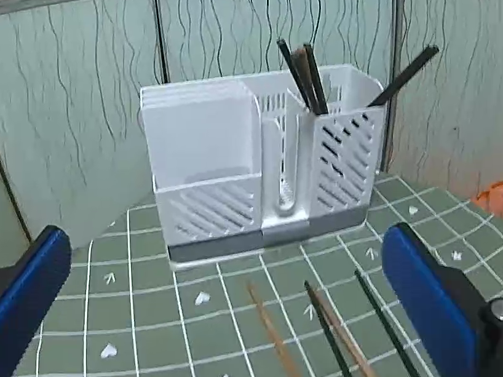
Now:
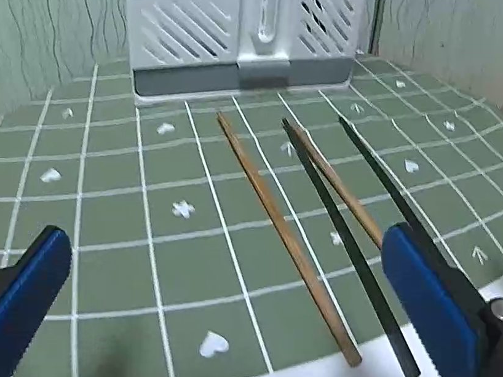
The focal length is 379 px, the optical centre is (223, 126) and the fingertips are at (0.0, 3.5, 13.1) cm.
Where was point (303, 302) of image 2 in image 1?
out of view
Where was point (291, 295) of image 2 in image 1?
out of view
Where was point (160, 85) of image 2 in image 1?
[193, 253]
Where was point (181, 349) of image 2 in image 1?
out of view
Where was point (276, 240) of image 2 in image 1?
out of view
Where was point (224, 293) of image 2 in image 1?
out of view
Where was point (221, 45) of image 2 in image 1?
[246, 218]
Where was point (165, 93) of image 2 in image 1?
[198, 258]
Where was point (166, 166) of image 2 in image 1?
[207, 340]
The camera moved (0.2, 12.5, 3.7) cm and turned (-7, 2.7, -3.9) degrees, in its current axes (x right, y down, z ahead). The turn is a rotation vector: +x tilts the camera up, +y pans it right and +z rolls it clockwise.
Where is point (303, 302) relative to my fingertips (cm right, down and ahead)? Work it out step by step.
Match in image 1: out of view, so can't triangulate
Estimated depth ≈ 19.6 cm
Right of the camera ≈ 4.5 cm
Down from the camera ≈ 10.0 cm
Offset = (right, down, depth) − fingertips = (4.5, 10.0, 19.6) − (0.0, 3.5, 13.1) = (4.5, 6.5, 6.5) cm
Between the fingers? no
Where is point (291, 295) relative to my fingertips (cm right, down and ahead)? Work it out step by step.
Match in image 1: out of view, so can't triangulate
Estimated depth ≈ 20.0 cm
Right of the camera ≈ 3.9 cm
Down from the camera ≈ 9.7 cm
Offset = (right, down, depth) − fingertips = (3.9, 9.7, 20.0) − (0.0, 3.5, 13.1) = (3.9, 6.2, 6.9) cm
Between the fingers? no
